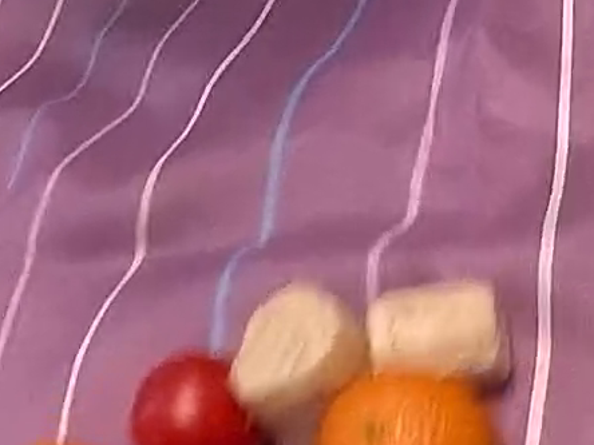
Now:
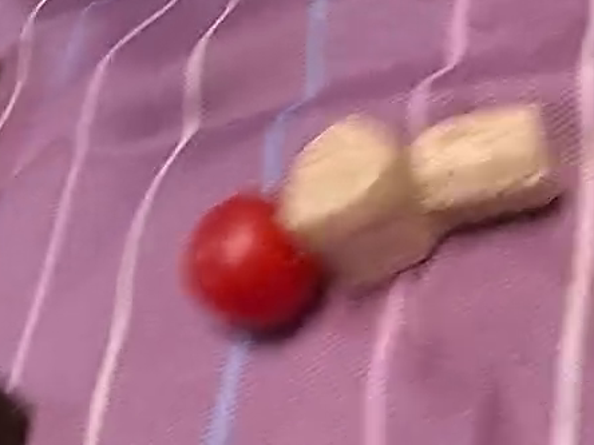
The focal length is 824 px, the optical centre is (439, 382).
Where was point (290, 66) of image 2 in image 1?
[245, 203]
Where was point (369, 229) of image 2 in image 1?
[317, 401]
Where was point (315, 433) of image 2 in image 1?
out of view
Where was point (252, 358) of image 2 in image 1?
out of view
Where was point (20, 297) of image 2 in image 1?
out of view
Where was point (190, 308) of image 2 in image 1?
out of view
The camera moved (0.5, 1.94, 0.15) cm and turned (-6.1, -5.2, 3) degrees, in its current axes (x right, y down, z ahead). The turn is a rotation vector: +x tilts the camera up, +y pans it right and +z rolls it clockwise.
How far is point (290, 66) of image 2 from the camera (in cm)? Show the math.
In image 1: (245, 203)
Lens distortion: too large to triangulate
Depth ~ 22.8 cm
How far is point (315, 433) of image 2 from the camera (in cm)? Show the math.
In image 1: out of view, so can't triangulate
Depth ~ 17.7 cm
